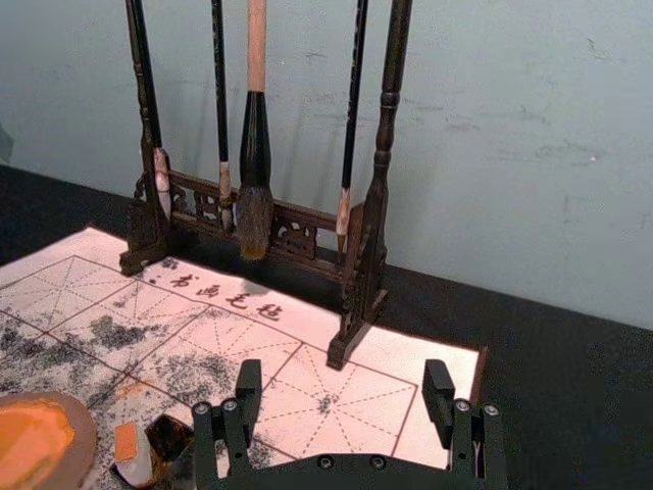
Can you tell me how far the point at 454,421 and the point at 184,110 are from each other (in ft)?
1.63

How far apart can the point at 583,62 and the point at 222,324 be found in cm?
37.8

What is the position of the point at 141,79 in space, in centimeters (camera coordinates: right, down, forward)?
(-16.2, -14.7, 35.4)

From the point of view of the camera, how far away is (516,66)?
34.8cm

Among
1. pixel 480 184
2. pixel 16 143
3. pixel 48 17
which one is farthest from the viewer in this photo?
pixel 16 143

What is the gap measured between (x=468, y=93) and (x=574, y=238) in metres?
0.17

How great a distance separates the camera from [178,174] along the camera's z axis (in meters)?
0.40

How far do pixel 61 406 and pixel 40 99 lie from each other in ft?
1.85

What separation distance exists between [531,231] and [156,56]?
1.574 ft

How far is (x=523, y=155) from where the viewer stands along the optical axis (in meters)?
0.37

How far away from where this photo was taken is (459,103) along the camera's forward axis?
1.236 feet

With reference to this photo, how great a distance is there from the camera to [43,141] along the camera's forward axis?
65.6 cm

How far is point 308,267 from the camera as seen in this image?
356 millimetres

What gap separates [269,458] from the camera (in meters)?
0.25

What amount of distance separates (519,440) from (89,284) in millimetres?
408

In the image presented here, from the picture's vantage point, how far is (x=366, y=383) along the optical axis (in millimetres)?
309

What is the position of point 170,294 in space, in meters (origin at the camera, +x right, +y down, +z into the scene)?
(-0.153, 0.049, 0.400)

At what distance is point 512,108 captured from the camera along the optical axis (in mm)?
361

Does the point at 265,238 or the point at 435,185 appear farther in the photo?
the point at 435,185

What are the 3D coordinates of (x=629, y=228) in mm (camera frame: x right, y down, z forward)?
(274, -15, 358)

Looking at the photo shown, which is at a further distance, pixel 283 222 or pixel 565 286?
pixel 565 286

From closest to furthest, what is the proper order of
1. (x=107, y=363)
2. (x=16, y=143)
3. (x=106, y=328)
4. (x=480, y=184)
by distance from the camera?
(x=107, y=363) → (x=106, y=328) → (x=480, y=184) → (x=16, y=143)

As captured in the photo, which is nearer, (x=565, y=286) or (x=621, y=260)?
(x=621, y=260)
